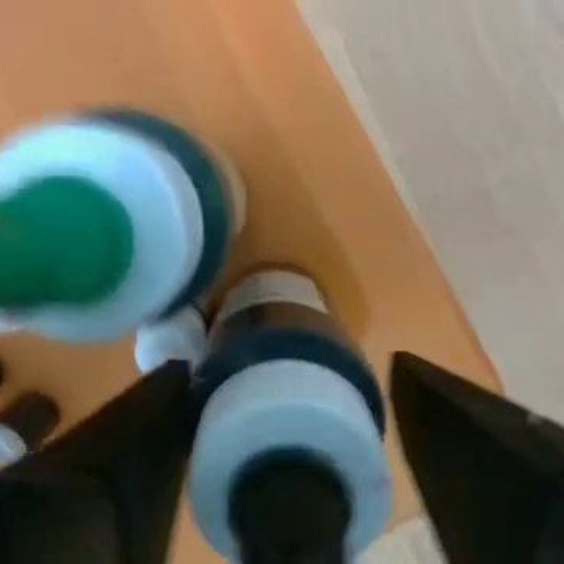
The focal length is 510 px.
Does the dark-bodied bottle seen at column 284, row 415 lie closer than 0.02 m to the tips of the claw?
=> no
